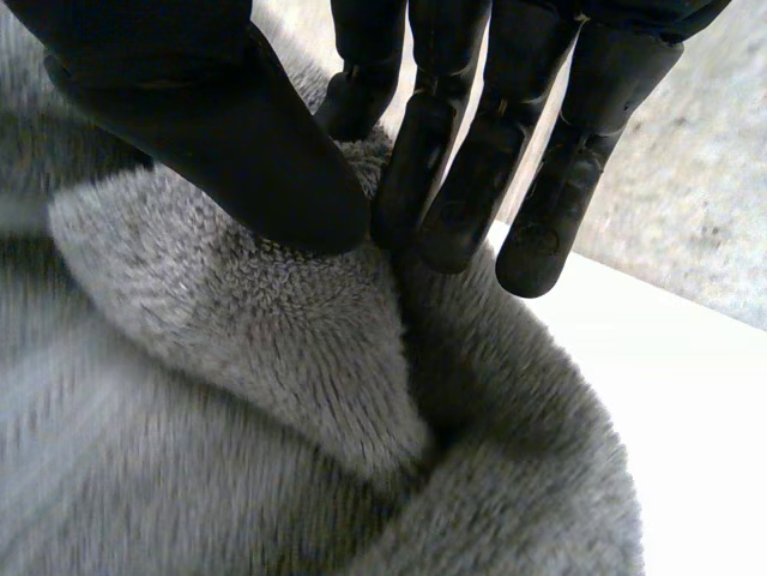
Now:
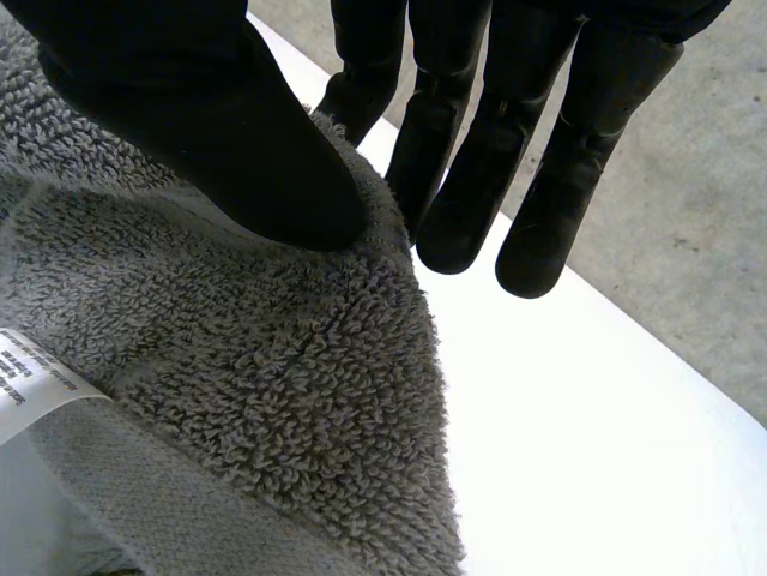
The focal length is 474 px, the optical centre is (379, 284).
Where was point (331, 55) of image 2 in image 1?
hidden
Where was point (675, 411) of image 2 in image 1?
out of view
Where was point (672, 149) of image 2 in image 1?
out of view
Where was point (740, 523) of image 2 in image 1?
out of view
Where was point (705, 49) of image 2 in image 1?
out of view
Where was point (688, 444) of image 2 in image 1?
out of view
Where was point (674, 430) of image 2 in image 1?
out of view
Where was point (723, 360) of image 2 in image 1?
out of view
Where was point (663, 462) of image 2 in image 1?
out of view
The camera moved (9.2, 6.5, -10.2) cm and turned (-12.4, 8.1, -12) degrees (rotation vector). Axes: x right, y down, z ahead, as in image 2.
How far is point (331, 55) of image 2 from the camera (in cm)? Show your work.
In image 1: hidden, so can't triangulate
Depth ≈ 70.4 cm
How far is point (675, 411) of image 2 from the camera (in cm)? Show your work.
In image 1: out of view, so can't triangulate
Depth ≈ 44.8 cm
